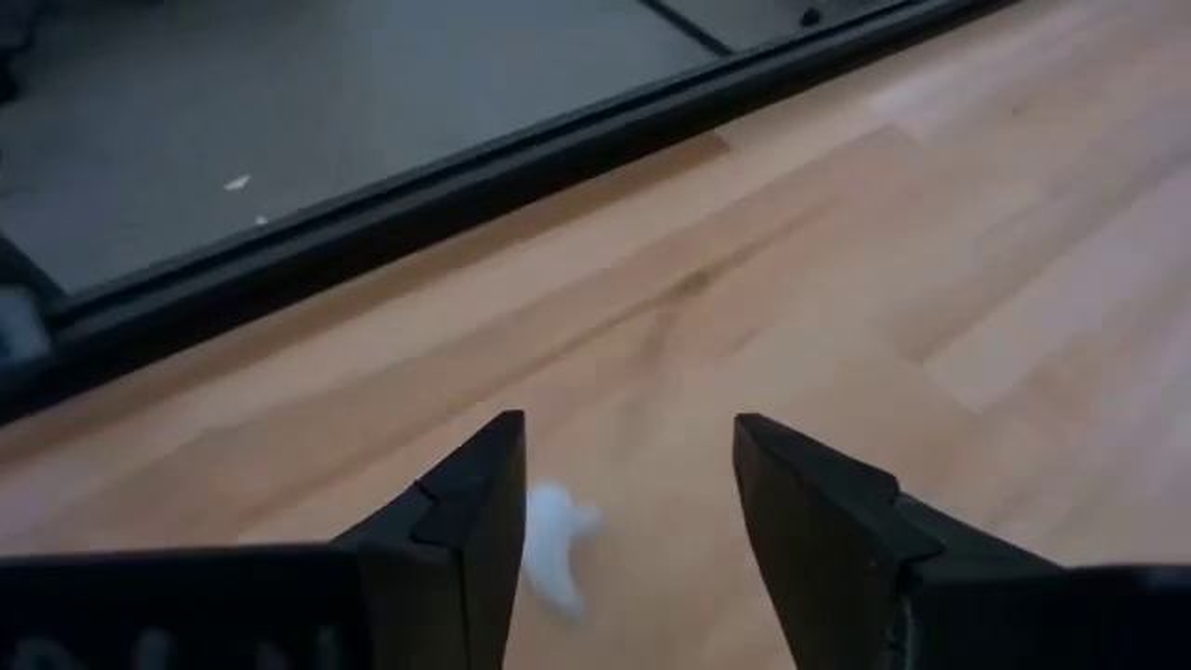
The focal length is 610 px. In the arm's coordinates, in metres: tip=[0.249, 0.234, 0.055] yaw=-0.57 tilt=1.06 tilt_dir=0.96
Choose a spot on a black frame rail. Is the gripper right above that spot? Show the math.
Black frame rail: pixel (464, 179)
Going straight down, the gripper lands at: (625, 567)
Error right in the picture ~ -0.058 m
Error up in the picture ~ 0.134 m
Picture right, in the arm's axes = (cos(yaw), sin(yaw)) = (cos(-0.57), sin(-0.57)) = (0.842, -0.540)
Picture up, in the arm's axes = (-sin(yaw), cos(yaw)) = (0.540, 0.842)
Move = error right * picture right + error up * picture up = -0.058 * (0.842, -0.540) + 0.134 * (0.540, 0.842) = (0.024, 0.144) m
New position = tip + move = (0.249, 0.234) + (0.024, 0.144) = (0.273, 0.378) m
Length of the move = sqrt(0.024**2 + 0.144**2) = 0.146 m
Lined up (within 0.02 m)? 0.146 >= 0.02, so no
